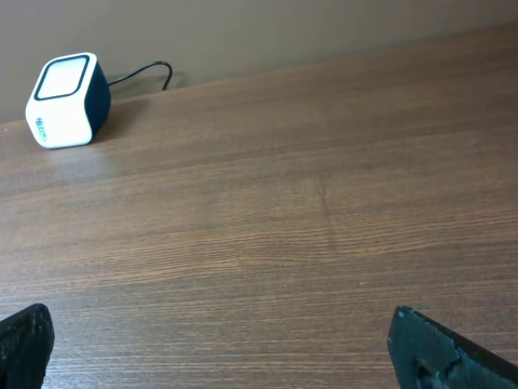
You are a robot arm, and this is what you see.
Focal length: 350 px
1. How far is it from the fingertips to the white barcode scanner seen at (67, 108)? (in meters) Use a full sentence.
The straight-line distance between the gripper tips and the white barcode scanner seen at (67, 108) is 0.434 meters.
